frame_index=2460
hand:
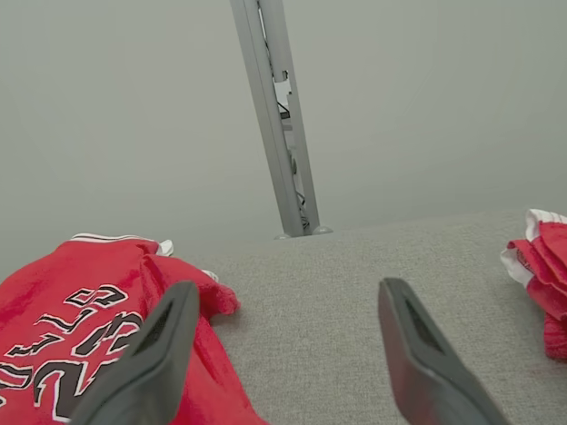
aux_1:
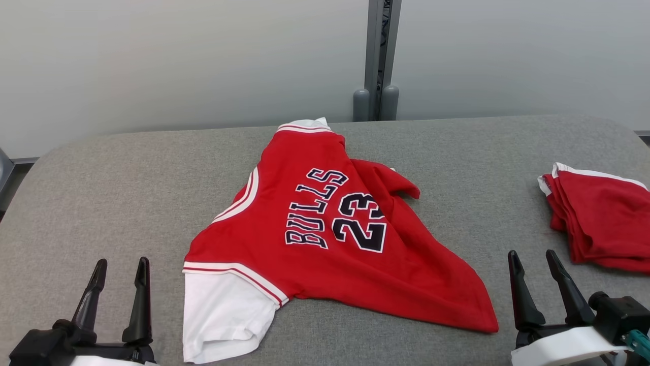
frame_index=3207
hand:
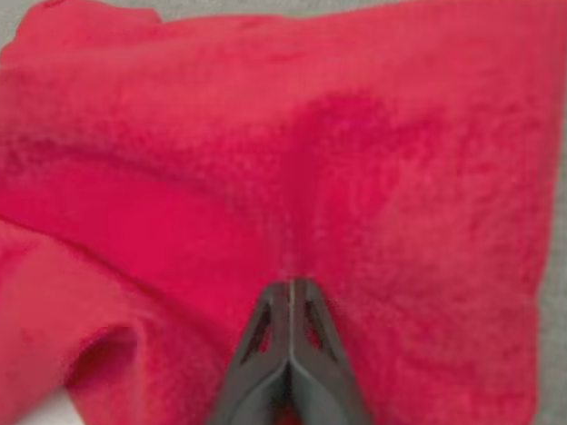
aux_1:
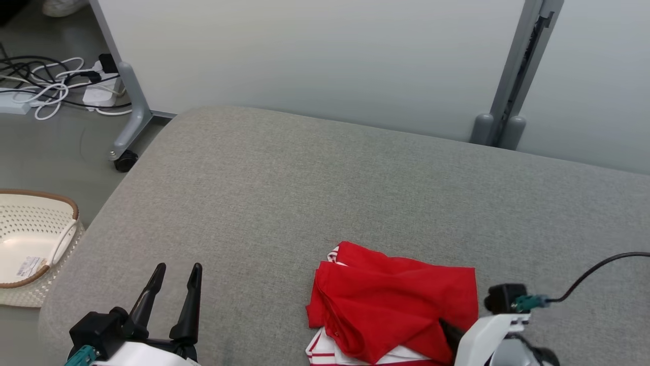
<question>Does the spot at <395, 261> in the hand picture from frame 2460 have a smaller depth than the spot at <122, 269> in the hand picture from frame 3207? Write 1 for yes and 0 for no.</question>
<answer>0</answer>
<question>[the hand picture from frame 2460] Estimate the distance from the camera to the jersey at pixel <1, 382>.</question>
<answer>0.303 m</answer>
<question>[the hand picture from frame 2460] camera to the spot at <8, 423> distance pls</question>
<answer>0.251 m</answer>
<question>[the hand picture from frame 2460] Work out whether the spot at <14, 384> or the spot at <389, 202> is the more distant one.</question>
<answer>the spot at <389, 202></answer>
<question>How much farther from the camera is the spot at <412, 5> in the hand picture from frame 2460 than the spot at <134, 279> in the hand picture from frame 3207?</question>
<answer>0.515 m</answer>
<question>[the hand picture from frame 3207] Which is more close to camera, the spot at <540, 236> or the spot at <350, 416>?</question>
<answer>the spot at <350, 416></answer>
